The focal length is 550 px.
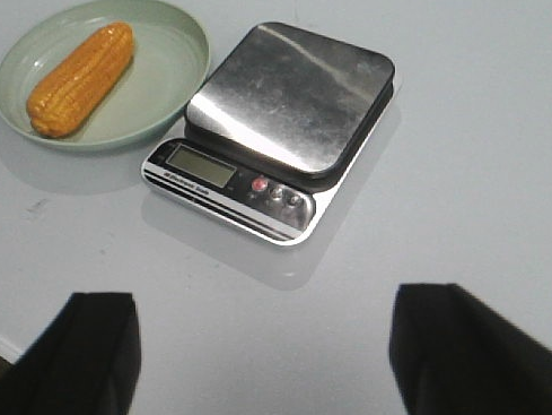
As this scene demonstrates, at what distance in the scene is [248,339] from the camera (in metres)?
0.371

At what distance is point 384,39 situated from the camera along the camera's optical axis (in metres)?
0.540

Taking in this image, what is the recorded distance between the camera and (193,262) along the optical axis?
405 millimetres

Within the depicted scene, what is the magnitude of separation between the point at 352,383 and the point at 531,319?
123mm

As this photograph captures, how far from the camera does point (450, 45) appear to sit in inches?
20.83

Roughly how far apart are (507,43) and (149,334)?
41.4cm

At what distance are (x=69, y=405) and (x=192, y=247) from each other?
32.8 centimetres

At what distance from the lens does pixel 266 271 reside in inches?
15.66

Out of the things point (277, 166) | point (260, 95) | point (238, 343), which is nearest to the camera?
point (238, 343)

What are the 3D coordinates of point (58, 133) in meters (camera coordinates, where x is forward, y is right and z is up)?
(0.456, -0.182, 0.061)

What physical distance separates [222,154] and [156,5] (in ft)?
0.695

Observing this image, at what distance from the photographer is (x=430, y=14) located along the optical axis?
1.836 feet

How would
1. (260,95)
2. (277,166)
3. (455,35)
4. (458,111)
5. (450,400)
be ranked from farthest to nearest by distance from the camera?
(455,35) > (458,111) > (260,95) > (277,166) > (450,400)

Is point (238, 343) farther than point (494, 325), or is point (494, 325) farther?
point (238, 343)

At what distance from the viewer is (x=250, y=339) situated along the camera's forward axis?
1.217 ft

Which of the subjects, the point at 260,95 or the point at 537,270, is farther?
the point at 260,95

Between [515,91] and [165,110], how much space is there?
12.02 inches

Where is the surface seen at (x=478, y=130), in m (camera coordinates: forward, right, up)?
(0.466, 0.166, 0.064)

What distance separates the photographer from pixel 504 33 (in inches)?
21.14

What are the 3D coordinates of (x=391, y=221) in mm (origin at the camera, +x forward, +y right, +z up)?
(417, 85, -10)

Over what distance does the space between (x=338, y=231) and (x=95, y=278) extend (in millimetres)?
180

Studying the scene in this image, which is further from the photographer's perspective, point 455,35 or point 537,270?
point 455,35

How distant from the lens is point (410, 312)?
111 mm
